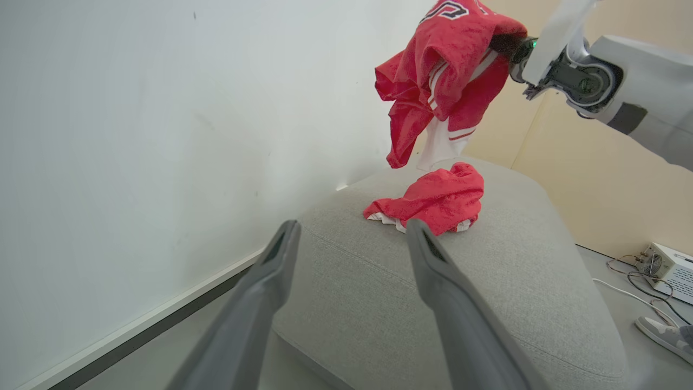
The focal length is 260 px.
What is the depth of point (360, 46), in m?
0.802
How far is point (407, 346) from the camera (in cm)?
35.9
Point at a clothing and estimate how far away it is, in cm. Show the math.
Position in the image: (439, 201)
Edges: (386, 224), (483, 188)
Size in pixels = √((483 - 386)² + (224 - 188)²) = 103 px
Real size ≈ 17.8 cm
Depth = focal length · real size / size in pixels = 260 · 17.8 / 103 = 44.9 cm
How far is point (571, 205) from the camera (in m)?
1.376
